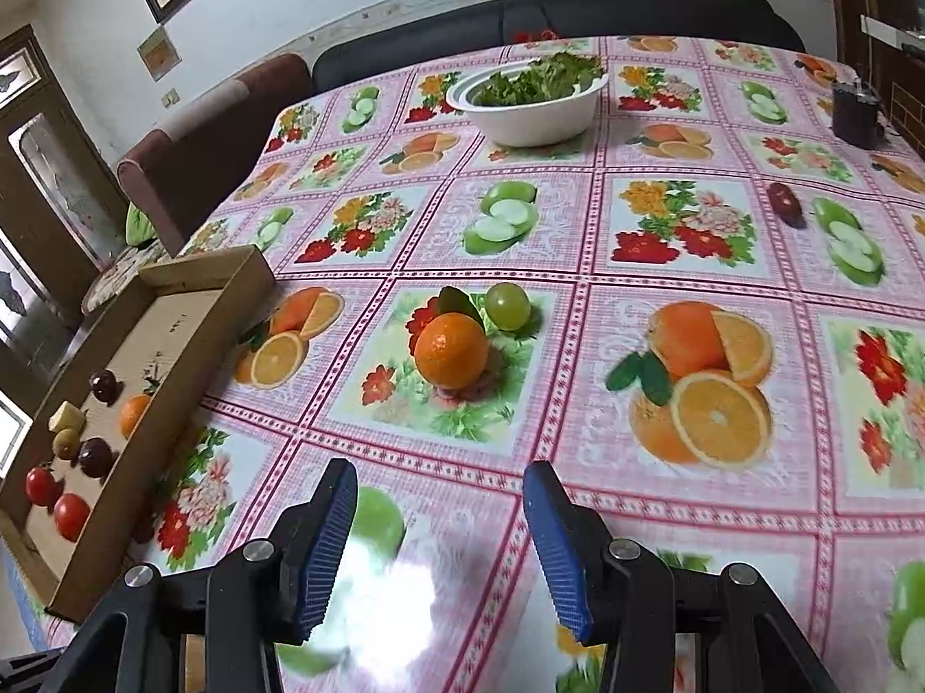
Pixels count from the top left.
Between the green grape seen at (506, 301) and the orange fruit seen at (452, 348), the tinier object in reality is the green grape.
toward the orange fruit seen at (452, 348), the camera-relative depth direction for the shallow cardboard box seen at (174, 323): closer
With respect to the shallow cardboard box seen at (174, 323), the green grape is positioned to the right in the frame.
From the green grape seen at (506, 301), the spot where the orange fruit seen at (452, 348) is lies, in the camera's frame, 1.1 inches to the left, 0.9 inches down and 0.9 inches back.
